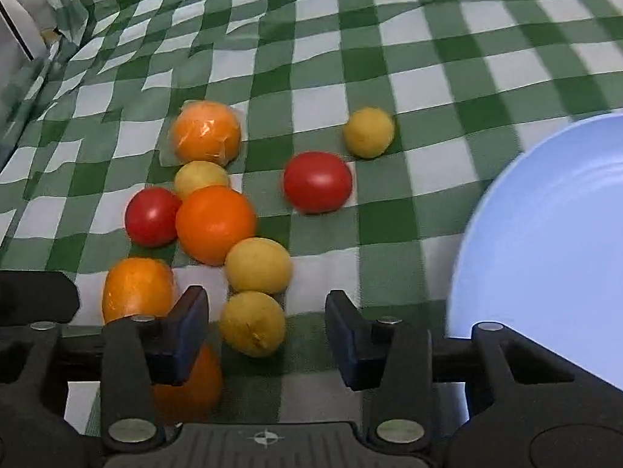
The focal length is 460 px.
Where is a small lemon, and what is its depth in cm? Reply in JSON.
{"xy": [370, 128], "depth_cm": 22.9}
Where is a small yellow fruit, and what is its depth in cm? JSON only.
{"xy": [252, 317], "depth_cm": 17.2}
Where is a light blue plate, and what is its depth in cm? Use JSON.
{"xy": [613, 244], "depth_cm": 14.9}
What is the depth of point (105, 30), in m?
0.454
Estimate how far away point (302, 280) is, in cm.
19.9
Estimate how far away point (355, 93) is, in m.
0.265
